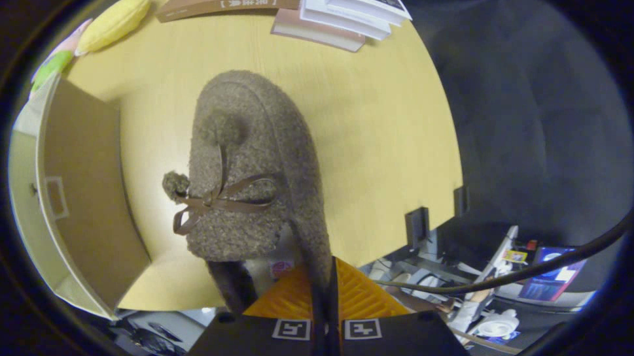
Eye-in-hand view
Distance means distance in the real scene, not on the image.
how far the spot at pixel [447, 250] from the spot at pixel [381, 334]
Answer:
About 66.2 inches apart.
Answer this for the image: the spot at pixel [402, 58] closer to the camera than the spot at pixel [381, 334]?
Answer:
No.
Checking: how far is the spot at pixel [270, 75] from my camera right now?
Answer:
Close to 11.3 inches.
Please report the distance between the lens and the spot at pixel [447, 250].
Answer:
The camera is 51.9 inches from the spot at pixel [447, 250].
what is distance of the spot at pixel [317, 118] to the camera
Answer:
About 12.3 inches.
Now find how far the spot at pixel [402, 58] is from the spot at pixel [352, 187].
Answer:
Around 13.7 inches, point to point.
Give me the depth of the spot at pixel [468, 125].
Answer:
About 29.2 inches.
